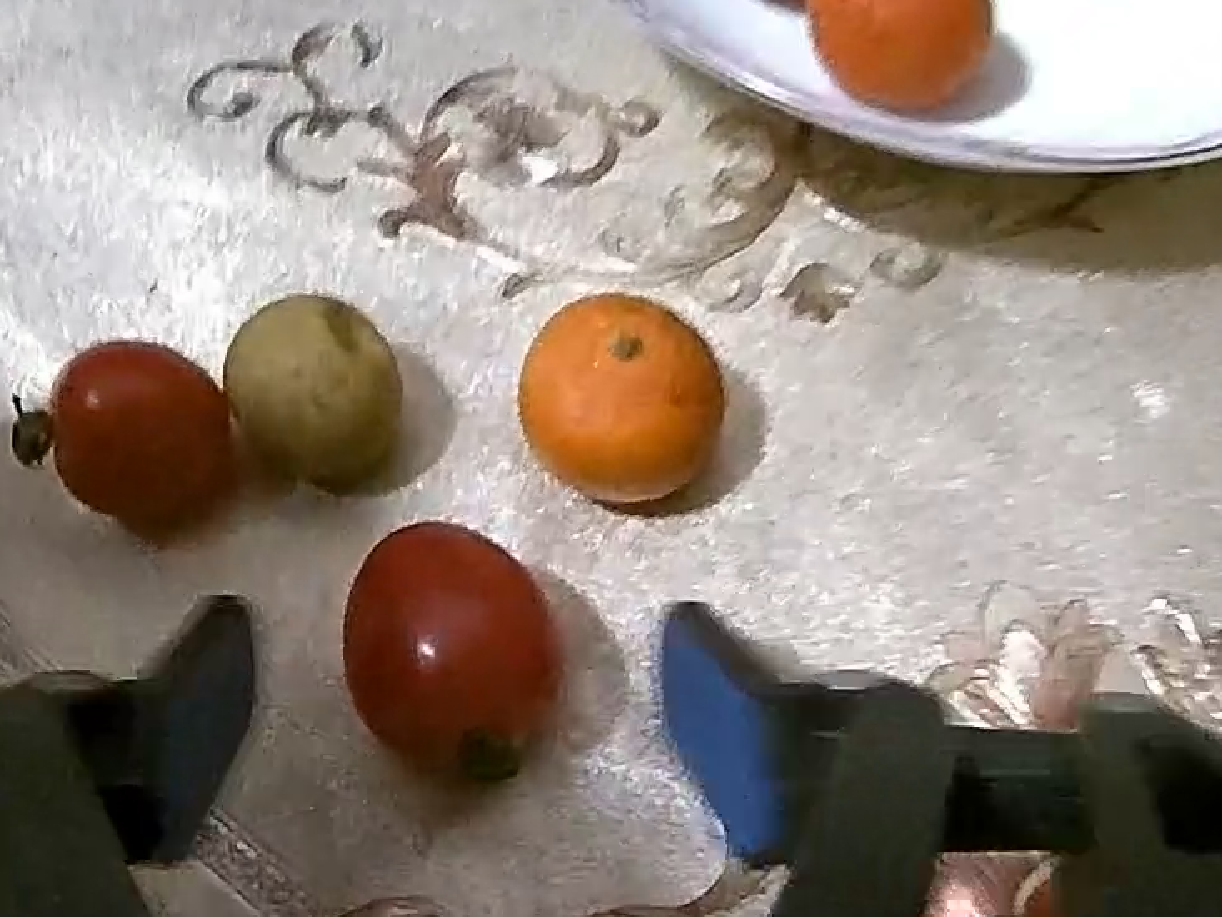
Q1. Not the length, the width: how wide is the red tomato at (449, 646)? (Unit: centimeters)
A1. 2.5cm

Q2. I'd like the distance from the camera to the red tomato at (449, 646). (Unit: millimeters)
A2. 132mm

